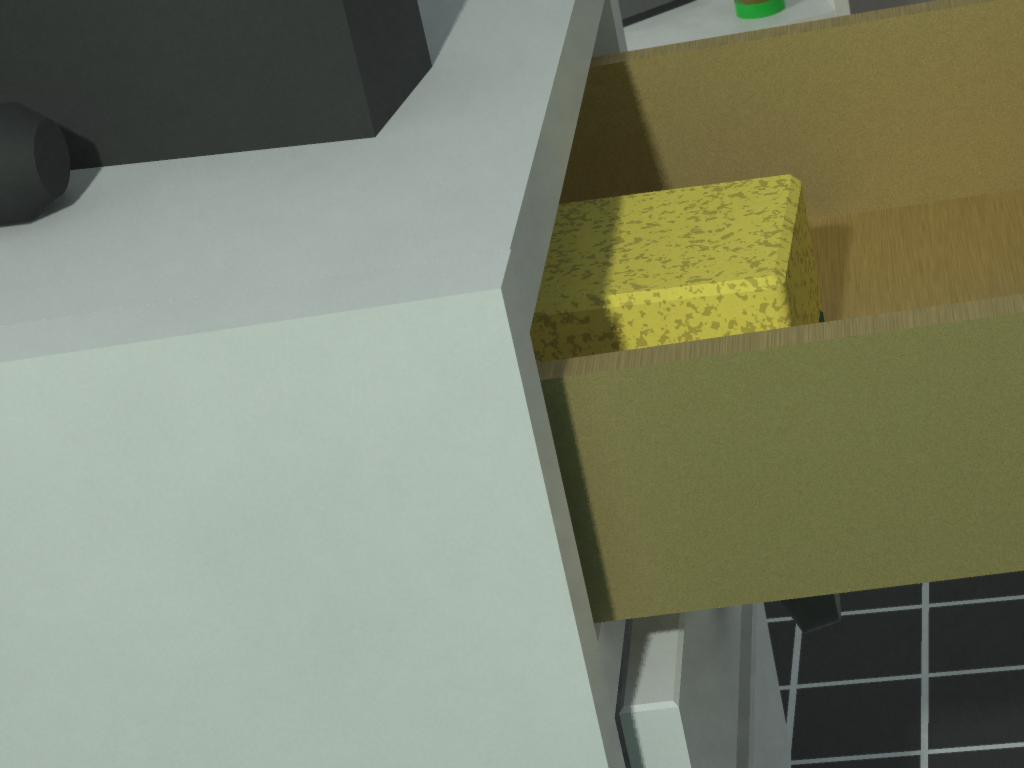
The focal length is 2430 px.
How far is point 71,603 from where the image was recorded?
1.494 ft

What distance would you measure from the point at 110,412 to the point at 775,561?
0.13 metres

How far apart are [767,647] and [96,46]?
279 mm

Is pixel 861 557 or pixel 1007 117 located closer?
pixel 861 557

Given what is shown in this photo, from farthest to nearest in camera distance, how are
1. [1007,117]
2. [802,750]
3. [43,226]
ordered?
[802,750] → [1007,117] → [43,226]

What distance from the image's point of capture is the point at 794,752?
2.954 ft

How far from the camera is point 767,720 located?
66.0cm

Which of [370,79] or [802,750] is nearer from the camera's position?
[370,79]

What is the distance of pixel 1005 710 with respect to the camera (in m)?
0.90

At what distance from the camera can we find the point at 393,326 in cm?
42.3

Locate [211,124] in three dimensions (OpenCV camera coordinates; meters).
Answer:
(-0.064, -0.055, 0.515)

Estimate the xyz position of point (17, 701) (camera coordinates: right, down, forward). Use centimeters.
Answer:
(-9.5, 6.1, 46.7)

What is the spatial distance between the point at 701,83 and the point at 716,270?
0.392 feet

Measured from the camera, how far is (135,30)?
51.0cm

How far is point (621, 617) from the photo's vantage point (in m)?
0.48

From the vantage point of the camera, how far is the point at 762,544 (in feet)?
1.53

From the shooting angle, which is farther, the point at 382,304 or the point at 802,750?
the point at 802,750

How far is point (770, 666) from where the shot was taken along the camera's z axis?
2.267 feet

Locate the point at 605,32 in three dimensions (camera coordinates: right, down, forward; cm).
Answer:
(2.4, -9.2, 63.6)

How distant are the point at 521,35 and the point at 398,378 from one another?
0.486 ft

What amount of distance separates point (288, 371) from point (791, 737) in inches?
20.43

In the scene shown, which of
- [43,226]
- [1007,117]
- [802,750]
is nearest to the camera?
[43,226]

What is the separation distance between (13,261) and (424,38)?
11.1cm
